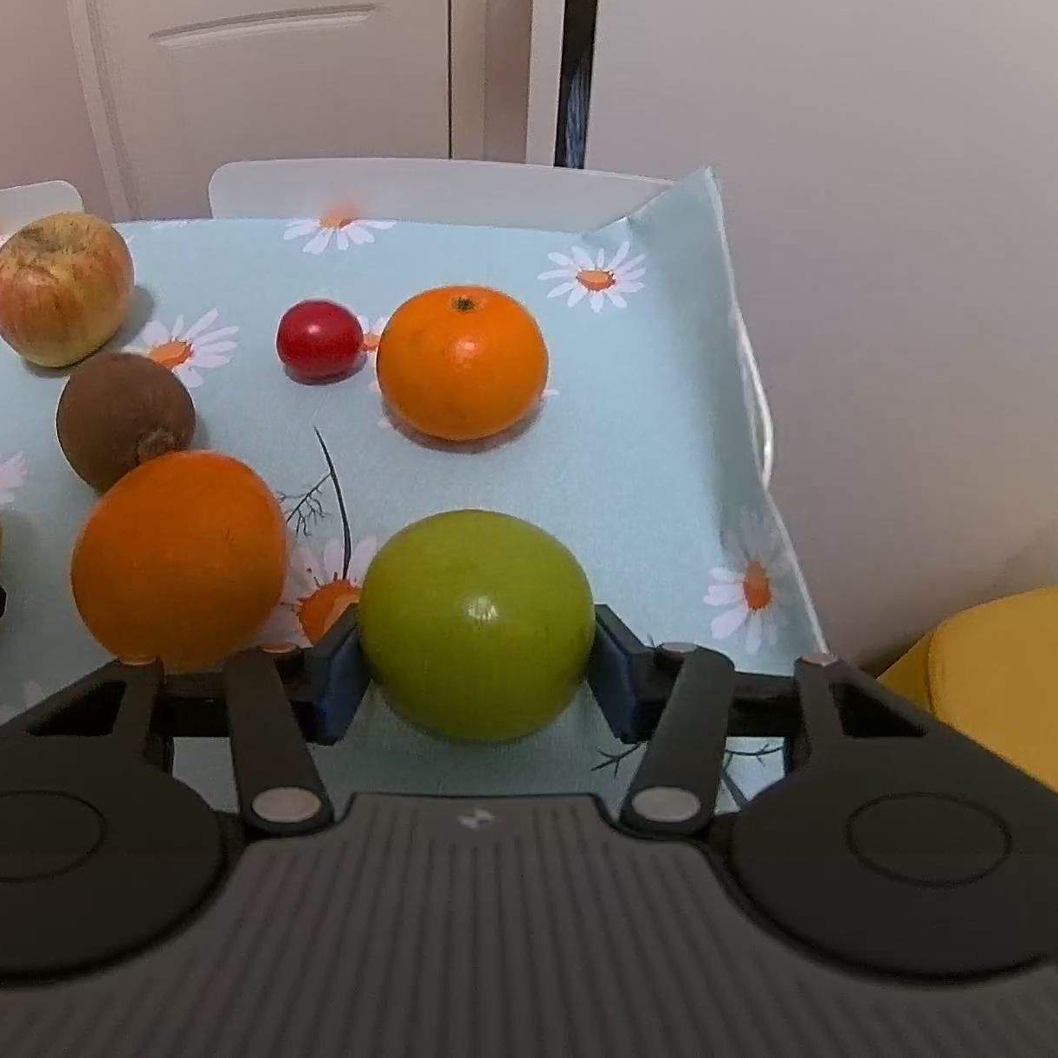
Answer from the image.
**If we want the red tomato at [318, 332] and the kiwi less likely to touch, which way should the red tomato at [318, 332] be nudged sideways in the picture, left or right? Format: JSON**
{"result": "right"}

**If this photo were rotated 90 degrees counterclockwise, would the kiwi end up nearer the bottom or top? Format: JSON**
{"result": "bottom"}

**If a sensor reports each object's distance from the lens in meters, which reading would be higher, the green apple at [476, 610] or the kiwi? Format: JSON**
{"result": "the kiwi"}

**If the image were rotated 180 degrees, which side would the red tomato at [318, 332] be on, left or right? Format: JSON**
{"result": "right"}

